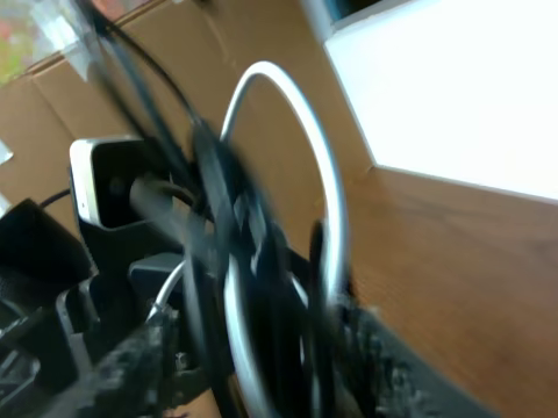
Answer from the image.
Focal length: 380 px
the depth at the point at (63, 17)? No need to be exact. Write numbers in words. seventy-two centimetres
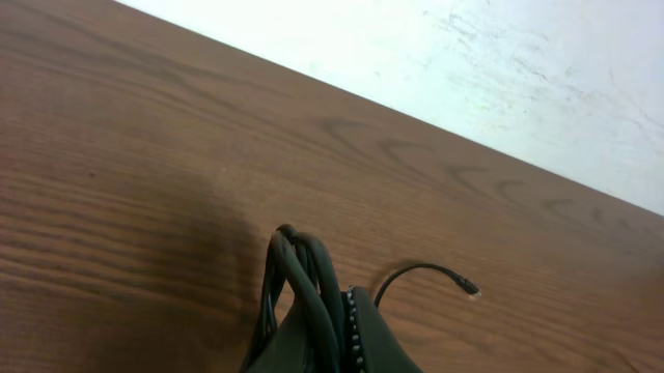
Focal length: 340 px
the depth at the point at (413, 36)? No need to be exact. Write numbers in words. forty-four centimetres
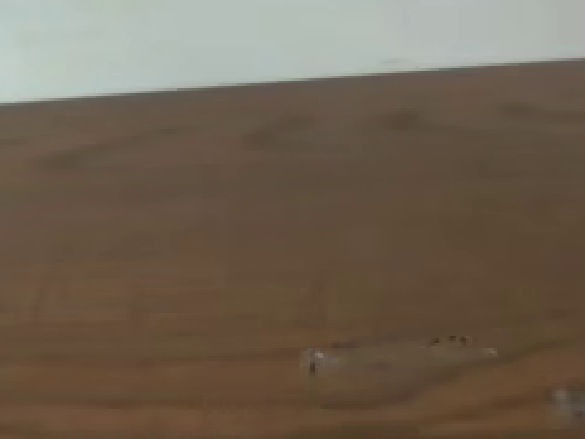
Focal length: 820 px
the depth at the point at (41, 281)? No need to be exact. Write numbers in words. forty-one centimetres
